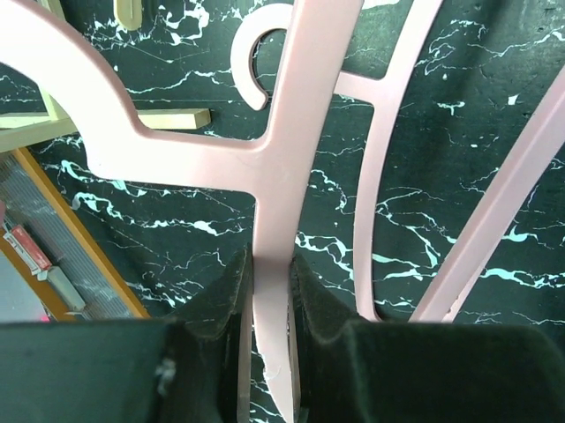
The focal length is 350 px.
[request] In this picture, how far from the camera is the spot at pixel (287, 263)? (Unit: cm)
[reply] From the viewpoint of this photo, the spot at pixel (287, 263) is 13.2cm away.
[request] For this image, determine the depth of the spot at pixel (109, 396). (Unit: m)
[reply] The spot at pixel (109, 396) appears at a camera distance of 0.035m.
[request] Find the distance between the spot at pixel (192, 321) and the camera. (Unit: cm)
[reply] The camera is separated from the spot at pixel (192, 321) by 7.6cm.
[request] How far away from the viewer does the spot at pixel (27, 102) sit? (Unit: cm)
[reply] The distance from the camera to the spot at pixel (27, 102) is 37.6cm.
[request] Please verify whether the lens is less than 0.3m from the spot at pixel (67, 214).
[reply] Nope
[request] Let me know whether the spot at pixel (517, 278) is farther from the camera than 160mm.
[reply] Yep
